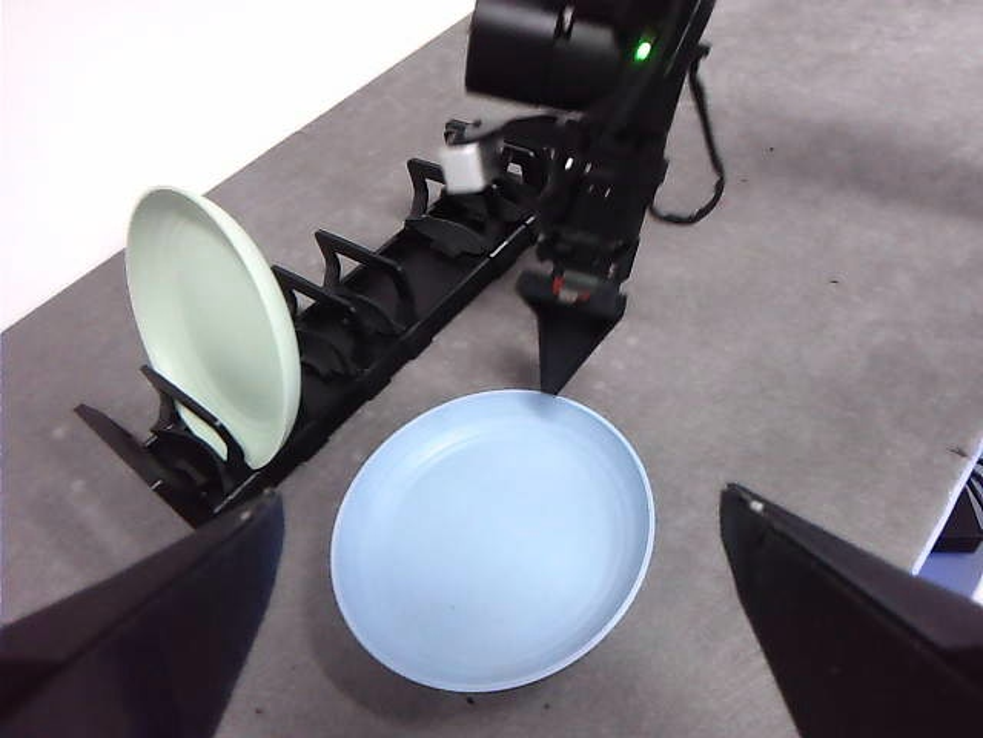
The along-axis distance from the fingertips to the blue plate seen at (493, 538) works out to 25.8 cm.
To center on the rack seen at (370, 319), the arm must translate left.
Laterally, the blue plate lies away from the gripper tips by 0.6 cm left.
